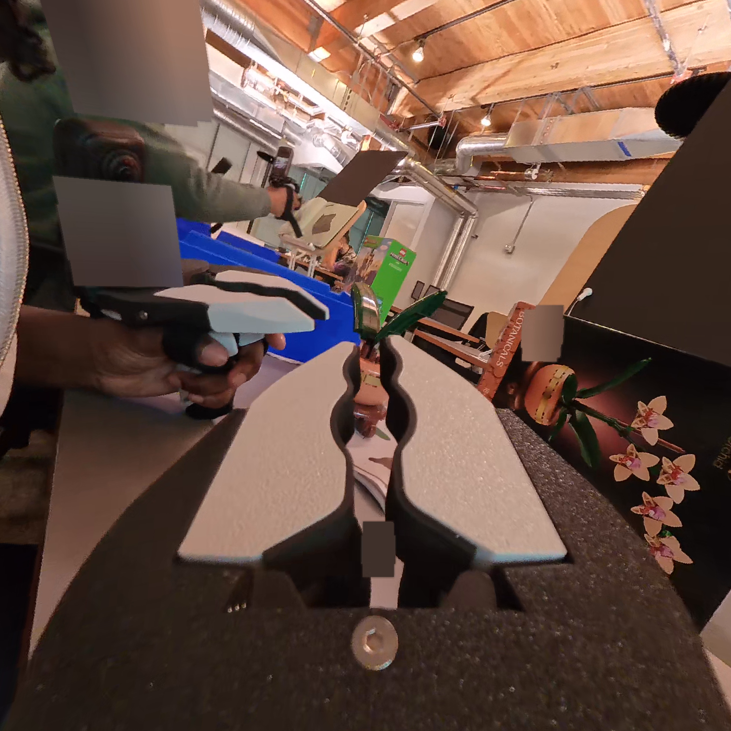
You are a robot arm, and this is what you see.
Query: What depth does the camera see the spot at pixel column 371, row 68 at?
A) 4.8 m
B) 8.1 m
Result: A
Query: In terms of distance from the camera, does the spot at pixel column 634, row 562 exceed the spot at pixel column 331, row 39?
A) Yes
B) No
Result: B
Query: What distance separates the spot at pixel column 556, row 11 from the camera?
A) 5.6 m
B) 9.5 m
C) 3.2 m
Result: C
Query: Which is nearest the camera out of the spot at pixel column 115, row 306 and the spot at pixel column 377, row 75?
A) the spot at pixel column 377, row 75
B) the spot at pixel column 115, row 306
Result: B
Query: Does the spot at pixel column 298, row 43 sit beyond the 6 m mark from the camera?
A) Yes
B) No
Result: B
